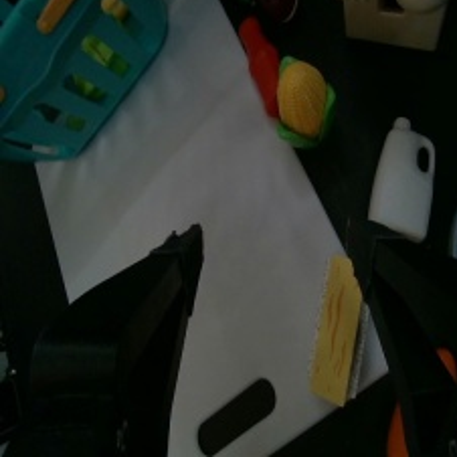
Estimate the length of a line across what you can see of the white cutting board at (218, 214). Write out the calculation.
Real size ≈ 28.4 cm
Opposite edges: (67, 291), (304, 172)
Size in the image = √((304 - 67)² + (291 - 172)²) = 265 px
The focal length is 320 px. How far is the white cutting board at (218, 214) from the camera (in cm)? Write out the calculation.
Depth = focal length × real size / size in the image = 320 × 28.4 / 265 = 34.3 cm
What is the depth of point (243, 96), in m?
0.326
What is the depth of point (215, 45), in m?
0.346
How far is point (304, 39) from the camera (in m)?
0.323
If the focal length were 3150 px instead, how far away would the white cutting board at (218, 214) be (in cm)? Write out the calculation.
Depth = focal length × real size / size in the image = 3150 × 28.4 / 265 = 337.6 cm
